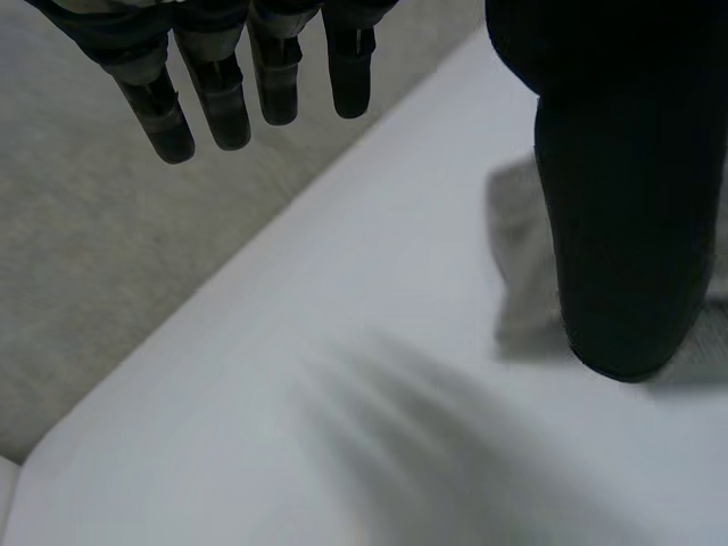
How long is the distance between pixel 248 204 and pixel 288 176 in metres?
0.083

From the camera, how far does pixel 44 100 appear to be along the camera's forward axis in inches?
22.52

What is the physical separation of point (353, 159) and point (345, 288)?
1.170 feet

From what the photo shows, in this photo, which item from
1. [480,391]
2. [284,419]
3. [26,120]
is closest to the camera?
[480,391]

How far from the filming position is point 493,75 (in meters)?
0.692

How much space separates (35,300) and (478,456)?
0.640m

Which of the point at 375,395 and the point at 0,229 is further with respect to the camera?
the point at 0,229

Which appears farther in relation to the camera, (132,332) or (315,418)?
(132,332)

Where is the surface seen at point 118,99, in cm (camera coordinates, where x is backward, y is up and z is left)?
(-61.2, 24.5, 34.1)

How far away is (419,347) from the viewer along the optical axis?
0.330 meters

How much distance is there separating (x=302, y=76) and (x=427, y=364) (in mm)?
595

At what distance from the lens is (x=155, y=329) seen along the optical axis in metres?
0.697

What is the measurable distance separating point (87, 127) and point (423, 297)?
53.1cm

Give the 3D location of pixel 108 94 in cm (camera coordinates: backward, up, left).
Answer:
(-60.6, 24.9, 35.1)

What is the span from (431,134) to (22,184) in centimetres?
55.4

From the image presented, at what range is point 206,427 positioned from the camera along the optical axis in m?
0.407

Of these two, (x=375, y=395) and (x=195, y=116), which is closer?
(x=375, y=395)

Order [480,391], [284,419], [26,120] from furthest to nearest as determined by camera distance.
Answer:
[26,120], [284,419], [480,391]

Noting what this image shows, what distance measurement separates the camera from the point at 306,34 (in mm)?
725

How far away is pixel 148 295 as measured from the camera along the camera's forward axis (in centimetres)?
68.4

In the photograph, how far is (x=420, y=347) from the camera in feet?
1.081

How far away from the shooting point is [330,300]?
44.9cm

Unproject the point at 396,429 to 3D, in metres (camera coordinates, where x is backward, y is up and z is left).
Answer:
(-0.285, -0.098, -0.020)
